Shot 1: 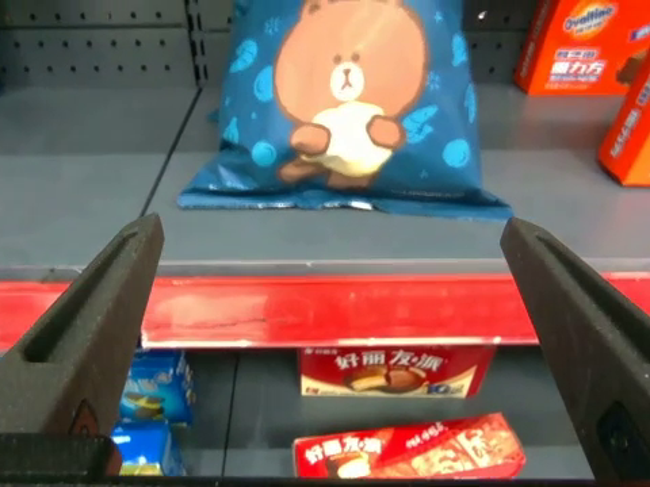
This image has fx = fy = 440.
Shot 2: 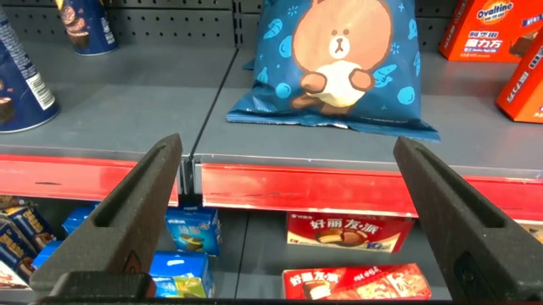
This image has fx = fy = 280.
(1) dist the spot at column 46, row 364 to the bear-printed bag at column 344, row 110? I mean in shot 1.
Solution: Approximately 21.4 cm.
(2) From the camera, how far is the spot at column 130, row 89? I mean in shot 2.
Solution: Its depth is about 35.6 cm.
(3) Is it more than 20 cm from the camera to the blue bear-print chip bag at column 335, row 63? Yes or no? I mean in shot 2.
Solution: yes
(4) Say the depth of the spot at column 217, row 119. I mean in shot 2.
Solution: The depth is 30.3 cm.
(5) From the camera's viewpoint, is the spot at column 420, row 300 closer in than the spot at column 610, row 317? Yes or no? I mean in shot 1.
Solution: no
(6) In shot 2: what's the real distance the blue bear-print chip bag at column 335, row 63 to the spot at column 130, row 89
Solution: Somewhere around 26.1 cm.
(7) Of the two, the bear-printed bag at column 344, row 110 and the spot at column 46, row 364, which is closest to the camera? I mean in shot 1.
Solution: The spot at column 46, row 364 is in front.
